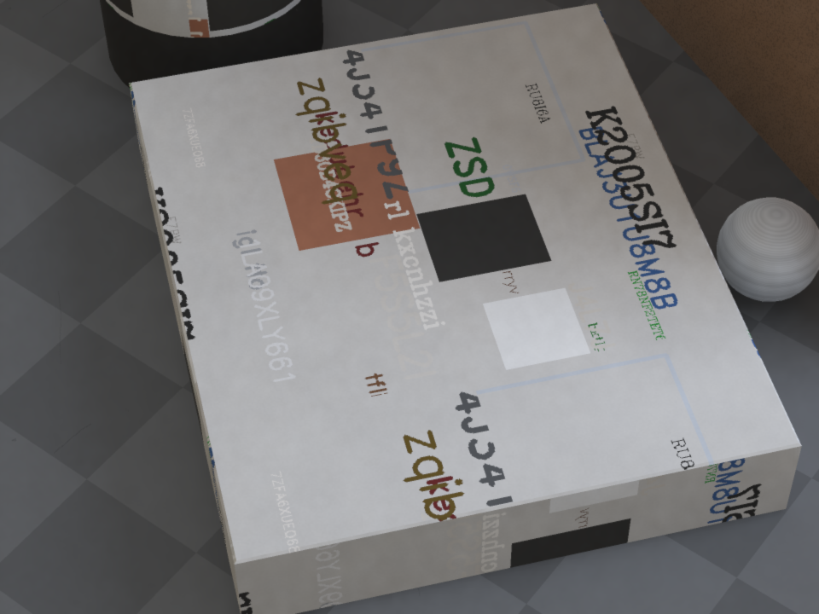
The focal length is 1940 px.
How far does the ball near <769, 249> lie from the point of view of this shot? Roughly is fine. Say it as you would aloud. six hundred seventy-three millimetres
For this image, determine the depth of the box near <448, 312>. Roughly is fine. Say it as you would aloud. six hundred fifty millimetres
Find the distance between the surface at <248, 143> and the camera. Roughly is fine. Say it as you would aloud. seven hundred two millimetres
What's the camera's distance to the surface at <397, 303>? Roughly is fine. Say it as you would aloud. six hundred fifty-three millimetres
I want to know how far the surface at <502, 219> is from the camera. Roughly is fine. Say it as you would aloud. six hundred seventy-seven millimetres
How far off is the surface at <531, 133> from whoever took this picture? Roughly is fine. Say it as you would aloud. seven hundred four millimetres
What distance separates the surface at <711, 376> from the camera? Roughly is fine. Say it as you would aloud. six hundred thirty-two millimetres
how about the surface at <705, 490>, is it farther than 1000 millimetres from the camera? no
